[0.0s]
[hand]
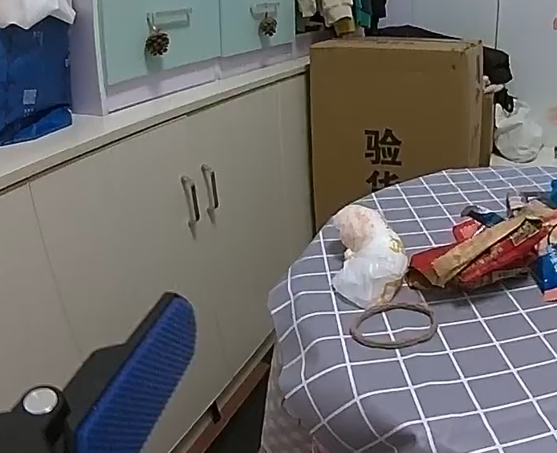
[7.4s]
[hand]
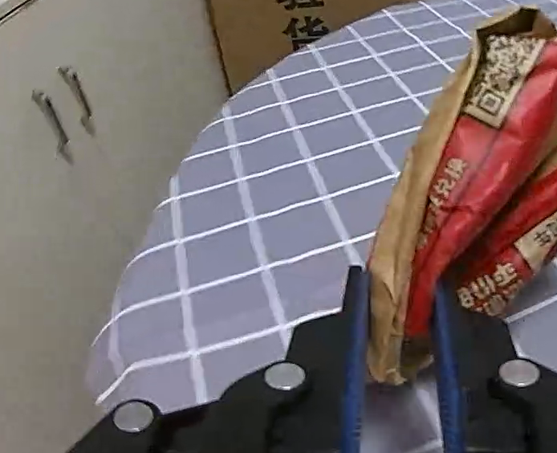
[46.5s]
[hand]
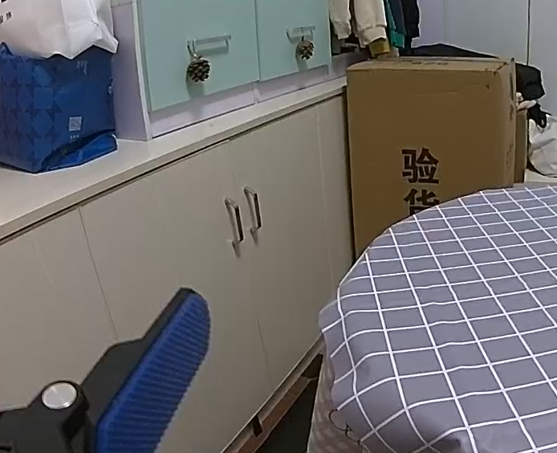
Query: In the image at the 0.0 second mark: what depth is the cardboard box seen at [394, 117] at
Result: About 50.0 in from the camera.
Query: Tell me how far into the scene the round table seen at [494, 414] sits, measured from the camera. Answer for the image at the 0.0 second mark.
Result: It's about 11.4 in away.
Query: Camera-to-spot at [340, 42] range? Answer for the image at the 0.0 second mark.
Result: About 51.9 in.
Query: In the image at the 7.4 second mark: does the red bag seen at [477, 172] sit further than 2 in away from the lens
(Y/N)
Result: Y
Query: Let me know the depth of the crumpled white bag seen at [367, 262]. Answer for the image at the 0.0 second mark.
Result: I'd estimate 17.0 in.
